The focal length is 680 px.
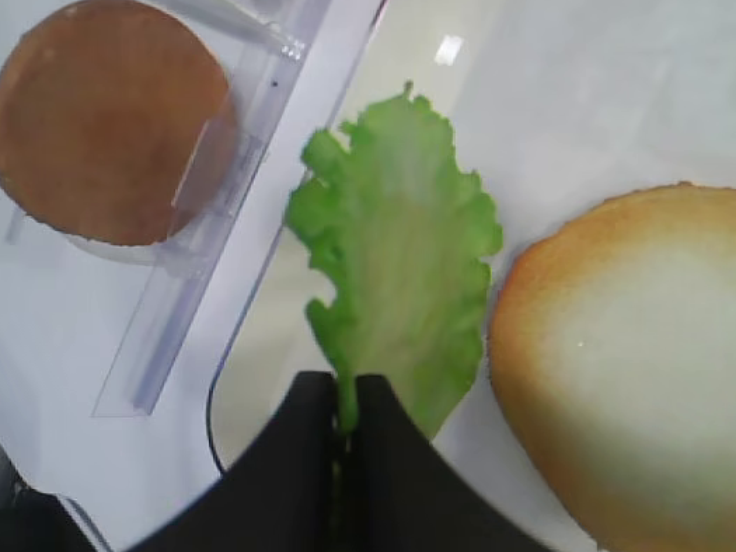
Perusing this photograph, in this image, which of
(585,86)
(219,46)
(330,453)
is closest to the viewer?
(330,453)

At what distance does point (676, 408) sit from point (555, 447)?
0.108ft

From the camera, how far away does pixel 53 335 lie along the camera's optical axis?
38.2 centimetres

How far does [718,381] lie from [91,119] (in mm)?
218

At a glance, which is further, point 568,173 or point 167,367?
point 167,367

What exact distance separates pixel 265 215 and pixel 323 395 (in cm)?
19.3

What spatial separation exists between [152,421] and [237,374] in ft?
0.280

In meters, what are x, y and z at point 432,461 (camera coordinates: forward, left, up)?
(0.088, -0.008, -0.024)

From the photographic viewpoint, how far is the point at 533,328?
19.5cm

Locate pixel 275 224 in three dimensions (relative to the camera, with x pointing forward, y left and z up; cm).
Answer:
(28.7, 3.9, 2.2)

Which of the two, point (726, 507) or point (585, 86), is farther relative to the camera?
point (585, 86)

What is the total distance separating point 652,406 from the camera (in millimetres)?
175

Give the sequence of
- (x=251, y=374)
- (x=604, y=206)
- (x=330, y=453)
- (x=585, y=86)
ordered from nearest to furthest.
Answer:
1. (x=330, y=453)
2. (x=604, y=206)
3. (x=585, y=86)
4. (x=251, y=374)

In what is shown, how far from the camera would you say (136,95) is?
257 millimetres

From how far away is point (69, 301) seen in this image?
375 millimetres

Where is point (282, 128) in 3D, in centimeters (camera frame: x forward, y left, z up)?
(28.9, 3.6, 6.3)

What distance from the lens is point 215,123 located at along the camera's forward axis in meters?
0.278

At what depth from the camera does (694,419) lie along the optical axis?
0.555ft

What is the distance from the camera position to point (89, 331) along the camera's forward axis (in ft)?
1.186

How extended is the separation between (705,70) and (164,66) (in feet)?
0.608

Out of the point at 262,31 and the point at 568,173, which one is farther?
the point at 262,31

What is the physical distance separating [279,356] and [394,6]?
13.6cm

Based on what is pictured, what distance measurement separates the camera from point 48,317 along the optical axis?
0.387m
